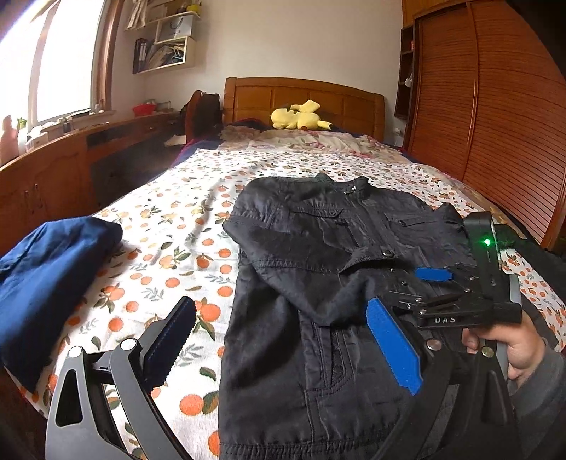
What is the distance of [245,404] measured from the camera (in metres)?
0.125

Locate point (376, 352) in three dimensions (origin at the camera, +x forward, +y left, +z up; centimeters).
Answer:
(18.2, -9.5, -11.5)

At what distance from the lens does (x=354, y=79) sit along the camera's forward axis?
1.566 m

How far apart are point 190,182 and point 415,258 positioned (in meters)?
0.633

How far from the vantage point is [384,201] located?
1.830 ft

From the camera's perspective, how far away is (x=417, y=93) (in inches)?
47.93

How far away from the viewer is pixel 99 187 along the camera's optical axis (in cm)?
83.9

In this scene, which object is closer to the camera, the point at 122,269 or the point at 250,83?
the point at 122,269

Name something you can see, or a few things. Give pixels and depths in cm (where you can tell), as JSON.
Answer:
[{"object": "black jacket", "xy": [318, 283], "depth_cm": 26.4}, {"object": "bed", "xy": [170, 226], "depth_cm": 39.3}, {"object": "blue garment", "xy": [50, 276]}]

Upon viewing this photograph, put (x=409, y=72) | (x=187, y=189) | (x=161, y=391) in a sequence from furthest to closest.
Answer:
(x=409, y=72) > (x=187, y=189) > (x=161, y=391)

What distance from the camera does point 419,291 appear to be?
0.835 ft

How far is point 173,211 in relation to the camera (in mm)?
451

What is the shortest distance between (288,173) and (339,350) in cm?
64.2

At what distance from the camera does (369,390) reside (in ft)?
0.472

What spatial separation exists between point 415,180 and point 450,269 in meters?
0.795

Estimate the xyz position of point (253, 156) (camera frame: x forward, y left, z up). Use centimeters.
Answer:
(93.0, 12.8, 37.2)

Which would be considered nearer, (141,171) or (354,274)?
(354,274)

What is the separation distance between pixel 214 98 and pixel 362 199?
4.351 ft
